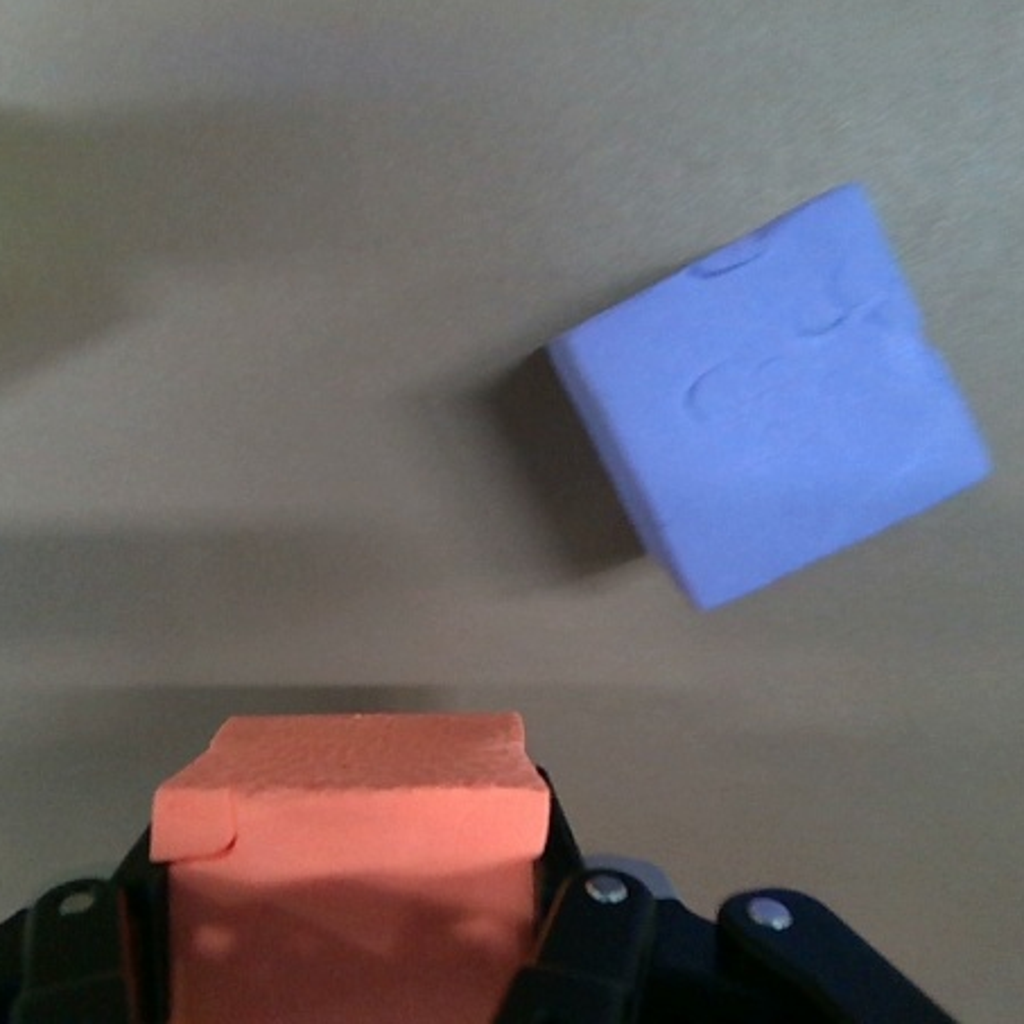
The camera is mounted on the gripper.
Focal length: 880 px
How far into the scene is the purple block at (771, 412), counting from the camera? Roughly is fine.
Answer:
The depth is 16 cm.
Is the width of the purple block at (771, 412) above 14 cm? Return a boolean.
Answer:
False
